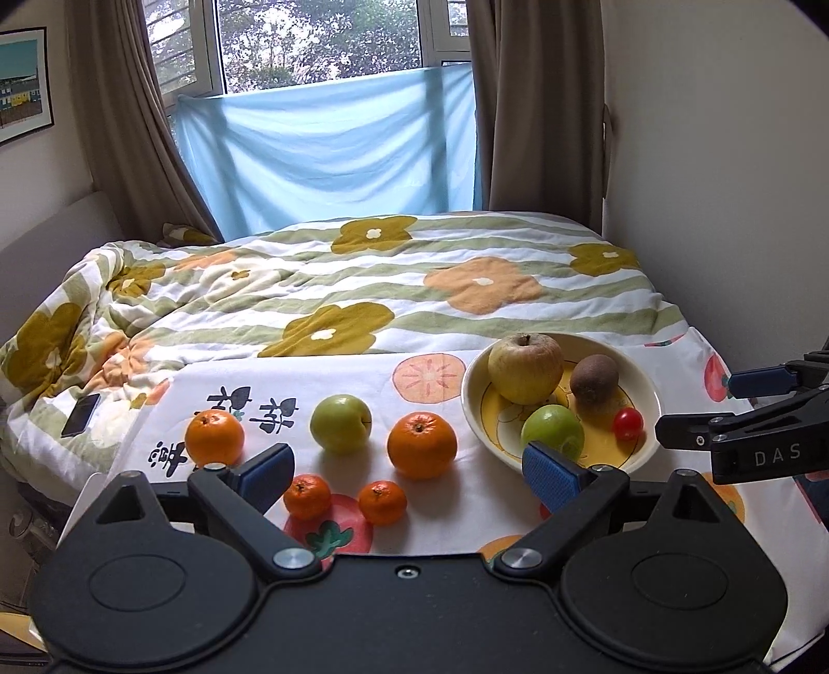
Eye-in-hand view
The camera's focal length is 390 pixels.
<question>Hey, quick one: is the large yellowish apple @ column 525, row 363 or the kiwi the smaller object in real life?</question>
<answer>the kiwi</answer>
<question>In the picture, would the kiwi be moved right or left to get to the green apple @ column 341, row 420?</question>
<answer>left</answer>
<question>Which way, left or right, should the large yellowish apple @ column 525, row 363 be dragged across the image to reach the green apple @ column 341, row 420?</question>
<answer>left</answer>
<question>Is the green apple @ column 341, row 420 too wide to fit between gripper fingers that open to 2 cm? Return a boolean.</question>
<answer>true</answer>
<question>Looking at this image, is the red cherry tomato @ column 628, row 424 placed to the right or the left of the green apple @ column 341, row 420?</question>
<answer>right</answer>
